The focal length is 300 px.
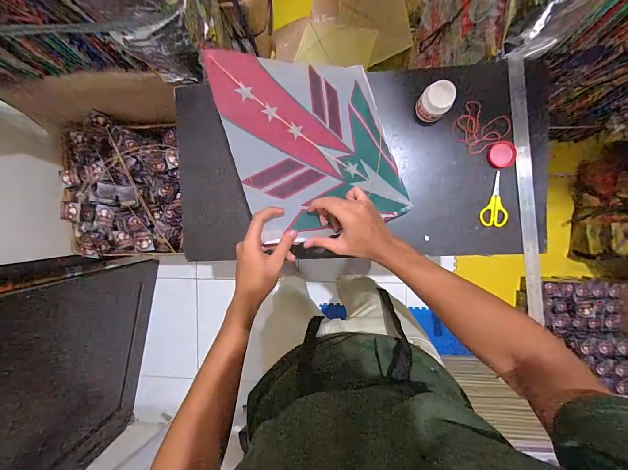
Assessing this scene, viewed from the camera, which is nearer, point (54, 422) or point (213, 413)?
point (213, 413)

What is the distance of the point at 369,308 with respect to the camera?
2.037 feet

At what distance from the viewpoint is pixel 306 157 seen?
548mm

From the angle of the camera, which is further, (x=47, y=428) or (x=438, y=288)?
(x=47, y=428)

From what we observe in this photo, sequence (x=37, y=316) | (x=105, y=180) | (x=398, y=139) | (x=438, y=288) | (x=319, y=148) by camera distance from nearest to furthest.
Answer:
1. (x=438, y=288)
2. (x=319, y=148)
3. (x=398, y=139)
4. (x=105, y=180)
5. (x=37, y=316)

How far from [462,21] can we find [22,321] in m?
1.603

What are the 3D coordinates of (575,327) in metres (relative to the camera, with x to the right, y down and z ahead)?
(0.996, 0.352, 1.146)

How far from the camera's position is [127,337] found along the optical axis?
55.31 inches

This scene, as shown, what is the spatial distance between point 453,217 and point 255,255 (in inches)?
17.46

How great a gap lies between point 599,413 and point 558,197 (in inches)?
57.41

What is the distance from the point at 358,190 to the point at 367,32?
43.36 inches

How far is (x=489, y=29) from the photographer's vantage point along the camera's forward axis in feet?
2.163

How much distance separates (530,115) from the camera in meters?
0.620

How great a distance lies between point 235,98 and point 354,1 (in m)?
1.123

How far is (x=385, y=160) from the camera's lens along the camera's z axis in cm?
62.8

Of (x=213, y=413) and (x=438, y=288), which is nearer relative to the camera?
(x=213, y=413)

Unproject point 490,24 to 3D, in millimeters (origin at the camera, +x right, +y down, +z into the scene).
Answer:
(384, -459, 655)

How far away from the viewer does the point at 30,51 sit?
603 millimetres

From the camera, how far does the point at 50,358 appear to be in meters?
1.115

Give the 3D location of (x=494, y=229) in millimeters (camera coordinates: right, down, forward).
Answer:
(381, -13, 635)

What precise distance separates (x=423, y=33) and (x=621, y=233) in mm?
977

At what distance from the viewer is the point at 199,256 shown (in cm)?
73.0

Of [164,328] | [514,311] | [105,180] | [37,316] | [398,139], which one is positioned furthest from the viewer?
[164,328]
